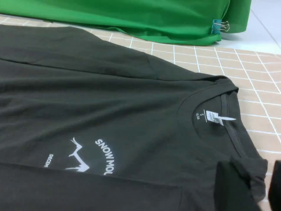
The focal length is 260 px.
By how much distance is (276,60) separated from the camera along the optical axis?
1.854 ft

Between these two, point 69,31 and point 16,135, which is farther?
point 69,31

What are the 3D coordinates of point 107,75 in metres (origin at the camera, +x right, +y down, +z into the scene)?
(-0.053, -0.048, 0.434)

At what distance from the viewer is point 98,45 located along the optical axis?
0.52 m

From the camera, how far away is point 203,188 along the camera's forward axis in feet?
0.90

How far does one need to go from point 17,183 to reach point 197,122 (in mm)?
225

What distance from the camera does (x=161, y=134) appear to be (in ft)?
1.11

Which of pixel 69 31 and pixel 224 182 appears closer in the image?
pixel 224 182

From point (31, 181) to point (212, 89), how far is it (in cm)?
28.1

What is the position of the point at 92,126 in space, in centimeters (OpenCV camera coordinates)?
(-6.1, 2.7, 33.8)

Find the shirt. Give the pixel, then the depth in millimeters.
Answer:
(110, 96), 397 millimeters

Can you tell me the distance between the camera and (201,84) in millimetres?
426

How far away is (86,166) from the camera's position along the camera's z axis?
28.6cm

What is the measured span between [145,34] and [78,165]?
405mm

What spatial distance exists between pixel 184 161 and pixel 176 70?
0.694ft

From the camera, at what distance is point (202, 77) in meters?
0.44

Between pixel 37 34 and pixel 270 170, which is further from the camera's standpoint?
pixel 37 34

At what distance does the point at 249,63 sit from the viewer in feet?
1.79
